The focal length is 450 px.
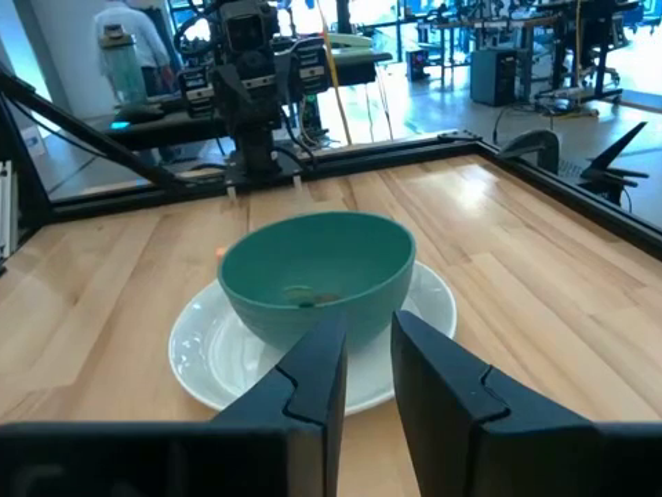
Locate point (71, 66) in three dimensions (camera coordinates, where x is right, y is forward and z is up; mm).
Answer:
(-2830, 4845, 1975)

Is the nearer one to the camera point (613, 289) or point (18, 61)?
point (613, 289)

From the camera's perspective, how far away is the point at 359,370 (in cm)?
32.4

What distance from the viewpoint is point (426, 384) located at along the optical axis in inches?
3.04

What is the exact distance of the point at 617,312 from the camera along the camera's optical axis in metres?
0.355

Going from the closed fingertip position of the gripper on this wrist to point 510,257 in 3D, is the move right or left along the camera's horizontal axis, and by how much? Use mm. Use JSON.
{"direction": "right", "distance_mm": 172}

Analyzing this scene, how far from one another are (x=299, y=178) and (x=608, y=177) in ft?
2.498

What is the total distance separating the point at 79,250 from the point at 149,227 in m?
0.096

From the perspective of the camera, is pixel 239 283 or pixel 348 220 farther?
pixel 348 220

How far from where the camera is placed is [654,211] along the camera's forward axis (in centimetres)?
239.9

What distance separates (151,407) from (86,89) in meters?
5.624

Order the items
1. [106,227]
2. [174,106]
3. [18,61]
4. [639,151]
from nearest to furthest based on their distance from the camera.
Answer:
[106,227]
[174,106]
[639,151]
[18,61]

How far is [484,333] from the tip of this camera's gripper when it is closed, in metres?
0.272

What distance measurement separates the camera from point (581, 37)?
13.614 feet

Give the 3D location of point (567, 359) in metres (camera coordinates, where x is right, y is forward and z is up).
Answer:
(0.170, 0.317, -0.080)

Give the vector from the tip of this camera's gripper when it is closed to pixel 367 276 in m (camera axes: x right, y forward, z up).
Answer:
(0.021, 0.278, -0.006)

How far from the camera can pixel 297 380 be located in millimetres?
69

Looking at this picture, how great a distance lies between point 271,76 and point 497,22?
447.3 centimetres

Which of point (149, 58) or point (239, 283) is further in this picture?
point (149, 58)

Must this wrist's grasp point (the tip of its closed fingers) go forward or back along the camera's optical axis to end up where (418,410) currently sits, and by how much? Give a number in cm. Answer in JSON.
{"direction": "back", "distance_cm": 2.6}

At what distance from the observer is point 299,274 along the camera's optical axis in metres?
0.409

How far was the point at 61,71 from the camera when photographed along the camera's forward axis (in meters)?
4.881

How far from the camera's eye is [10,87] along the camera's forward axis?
62.8 centimetres

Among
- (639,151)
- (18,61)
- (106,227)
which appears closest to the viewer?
(106,227)

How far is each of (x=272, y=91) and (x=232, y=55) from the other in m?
0.065

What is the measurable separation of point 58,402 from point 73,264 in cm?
27.5

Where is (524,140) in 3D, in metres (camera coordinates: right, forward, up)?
(0.296, 0.678, 0.165)
